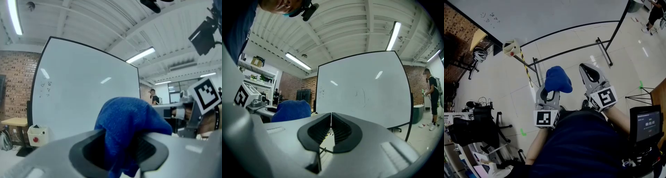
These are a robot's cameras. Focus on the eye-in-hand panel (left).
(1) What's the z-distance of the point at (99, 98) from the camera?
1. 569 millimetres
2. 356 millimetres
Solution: 1.
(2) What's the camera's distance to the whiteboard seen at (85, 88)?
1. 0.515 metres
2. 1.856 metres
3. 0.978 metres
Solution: 1.
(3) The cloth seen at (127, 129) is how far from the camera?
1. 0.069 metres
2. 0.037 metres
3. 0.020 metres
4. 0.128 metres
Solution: 1.
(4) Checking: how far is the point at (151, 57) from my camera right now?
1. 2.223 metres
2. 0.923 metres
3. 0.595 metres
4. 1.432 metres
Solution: 1.
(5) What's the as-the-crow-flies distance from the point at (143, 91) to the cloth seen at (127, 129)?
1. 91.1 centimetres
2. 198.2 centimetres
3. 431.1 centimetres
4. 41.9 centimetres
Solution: 3.
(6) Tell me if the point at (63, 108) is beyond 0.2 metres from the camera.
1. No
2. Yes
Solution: 2.
